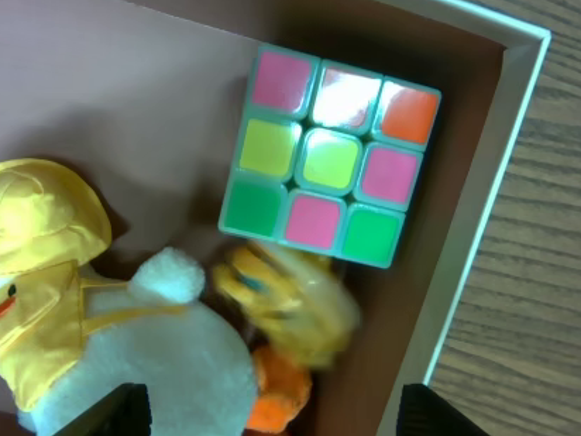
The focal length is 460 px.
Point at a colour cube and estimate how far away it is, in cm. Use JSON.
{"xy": [336, 119], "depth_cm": 13.5}
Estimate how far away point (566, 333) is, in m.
0.22
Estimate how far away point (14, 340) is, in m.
0.15
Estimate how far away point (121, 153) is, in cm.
18.9
